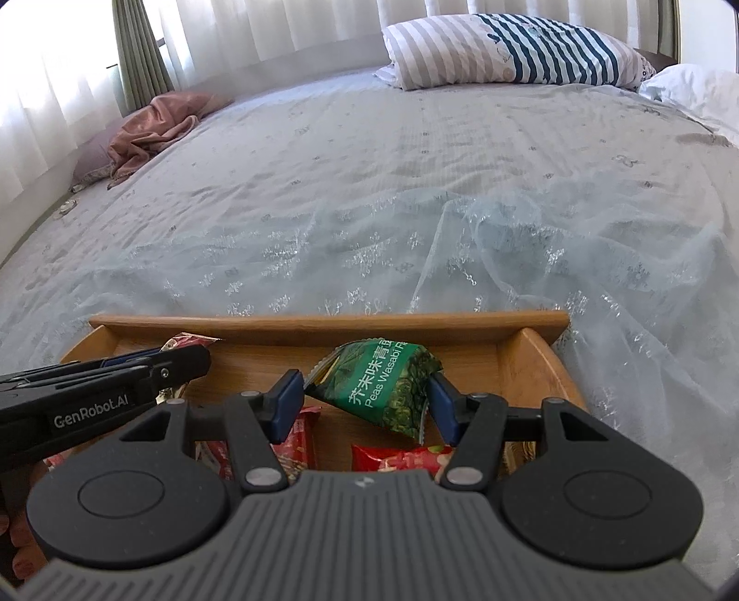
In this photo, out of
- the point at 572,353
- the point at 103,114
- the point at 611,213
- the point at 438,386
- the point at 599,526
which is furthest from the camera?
the point at 103,114

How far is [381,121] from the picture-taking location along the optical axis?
556mm

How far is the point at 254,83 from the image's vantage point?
3.983 feet

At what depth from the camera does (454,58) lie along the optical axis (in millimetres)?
700

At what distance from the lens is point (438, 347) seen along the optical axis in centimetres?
18.9

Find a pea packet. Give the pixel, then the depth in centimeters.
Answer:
(384, 389), 13.1 centimeters

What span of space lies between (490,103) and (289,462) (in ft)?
2.32

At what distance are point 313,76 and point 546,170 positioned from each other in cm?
120.0

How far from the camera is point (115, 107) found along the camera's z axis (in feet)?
3.13

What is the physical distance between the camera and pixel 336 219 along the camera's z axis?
0.31m

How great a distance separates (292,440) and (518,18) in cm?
126.5

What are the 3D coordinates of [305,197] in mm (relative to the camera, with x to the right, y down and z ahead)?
(-67, -108, 367)

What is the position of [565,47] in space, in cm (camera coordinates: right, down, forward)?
(59.3, -73.6, 69.6)

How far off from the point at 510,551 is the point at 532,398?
0.12m

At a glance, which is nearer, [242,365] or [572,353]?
[572,353]

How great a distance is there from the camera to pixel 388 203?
31.8 cm

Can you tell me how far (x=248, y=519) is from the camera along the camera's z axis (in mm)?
44

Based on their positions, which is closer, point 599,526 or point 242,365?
point 599,526
